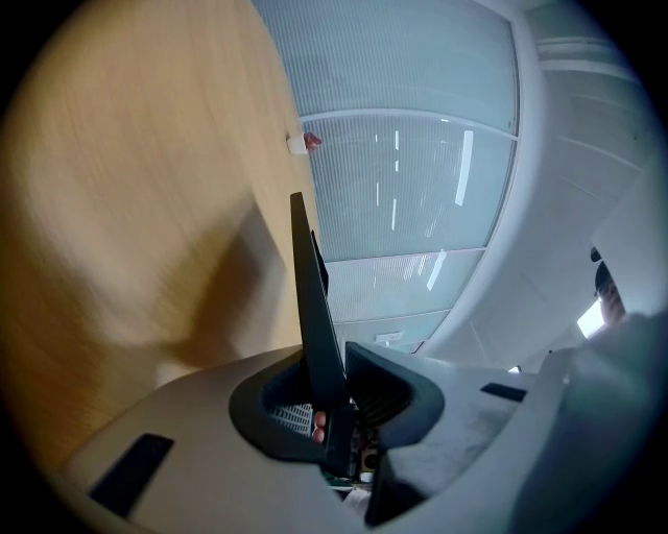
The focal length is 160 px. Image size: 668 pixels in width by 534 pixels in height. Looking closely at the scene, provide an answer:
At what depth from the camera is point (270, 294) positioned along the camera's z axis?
225 millimetres

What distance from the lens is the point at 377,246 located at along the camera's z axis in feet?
4.493

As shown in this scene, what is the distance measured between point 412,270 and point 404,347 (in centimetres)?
234.0

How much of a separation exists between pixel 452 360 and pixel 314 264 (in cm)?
436.9

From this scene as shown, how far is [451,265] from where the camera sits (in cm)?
151.1

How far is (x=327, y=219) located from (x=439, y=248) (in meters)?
1.120

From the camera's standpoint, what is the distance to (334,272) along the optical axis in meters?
1.561

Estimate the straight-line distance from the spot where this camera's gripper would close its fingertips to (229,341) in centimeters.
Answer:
10.5

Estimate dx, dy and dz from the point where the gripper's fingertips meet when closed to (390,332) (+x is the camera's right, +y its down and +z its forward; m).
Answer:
(0.953, 1.034, 2.342)

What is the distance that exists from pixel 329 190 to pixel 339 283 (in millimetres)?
944

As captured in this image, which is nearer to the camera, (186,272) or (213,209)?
(186,272)

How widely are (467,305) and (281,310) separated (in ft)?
9.342

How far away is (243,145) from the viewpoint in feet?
0.527

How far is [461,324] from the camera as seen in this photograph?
2.443 m

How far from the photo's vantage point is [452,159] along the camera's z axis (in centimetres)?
85.4

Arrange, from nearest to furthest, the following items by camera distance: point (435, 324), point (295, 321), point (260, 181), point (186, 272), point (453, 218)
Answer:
point (186, 272)
point (260, 181)
point (295, 321)
point (453, 218)
point (435, 324)

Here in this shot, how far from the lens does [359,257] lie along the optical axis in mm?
1444

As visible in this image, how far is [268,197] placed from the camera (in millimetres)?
241

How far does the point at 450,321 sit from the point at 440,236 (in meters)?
1.917

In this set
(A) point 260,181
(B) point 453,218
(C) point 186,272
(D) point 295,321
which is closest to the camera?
(C) point 186,272

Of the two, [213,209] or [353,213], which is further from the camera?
[353,213]

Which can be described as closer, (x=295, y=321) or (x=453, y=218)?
(x=295, y=321)

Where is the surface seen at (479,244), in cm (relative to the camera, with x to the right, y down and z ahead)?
(155.5, -24.5, 131.9)

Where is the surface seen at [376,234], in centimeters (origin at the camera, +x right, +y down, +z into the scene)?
(35.9, -28.1, 128.6)

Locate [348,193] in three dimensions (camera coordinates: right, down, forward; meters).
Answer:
(0.105, -0.534, 1.071)

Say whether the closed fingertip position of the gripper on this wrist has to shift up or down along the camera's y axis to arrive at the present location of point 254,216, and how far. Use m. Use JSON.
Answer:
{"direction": "up", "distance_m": 0.122}

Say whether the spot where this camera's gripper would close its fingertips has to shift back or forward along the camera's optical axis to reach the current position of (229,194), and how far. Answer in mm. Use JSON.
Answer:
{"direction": "forward", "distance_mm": 31}
